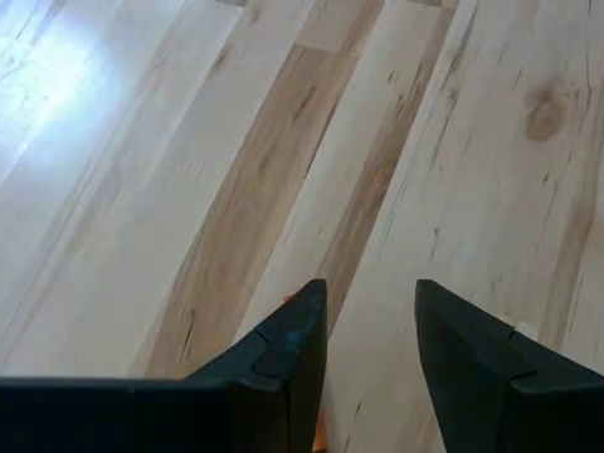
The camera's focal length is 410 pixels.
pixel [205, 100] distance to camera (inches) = 10.0
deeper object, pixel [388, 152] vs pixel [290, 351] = pixel [388, 152]
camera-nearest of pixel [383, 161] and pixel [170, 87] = pixel [383, 161]
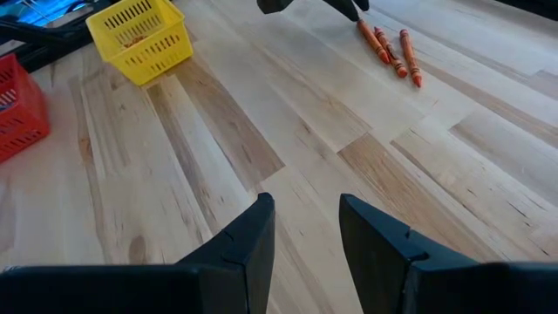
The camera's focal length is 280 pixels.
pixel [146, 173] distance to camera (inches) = 11.9
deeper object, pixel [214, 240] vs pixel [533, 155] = pixel [533, 155]
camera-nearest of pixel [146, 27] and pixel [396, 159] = pixel [396, 159]
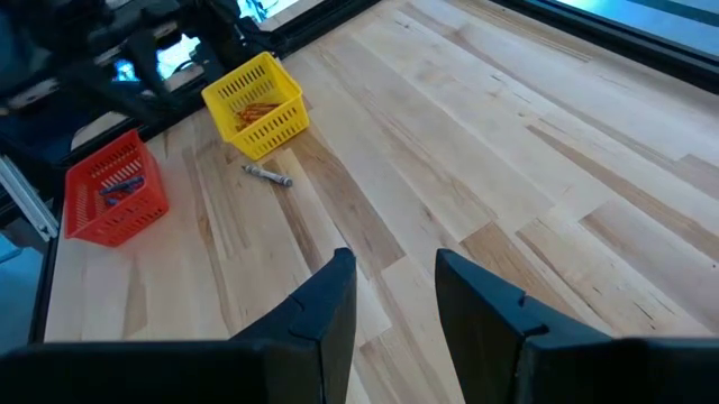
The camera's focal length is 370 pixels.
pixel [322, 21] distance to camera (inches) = 24.8
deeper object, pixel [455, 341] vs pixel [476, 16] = pixel [476, 16]
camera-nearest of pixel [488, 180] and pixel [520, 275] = pixel [520, 275]
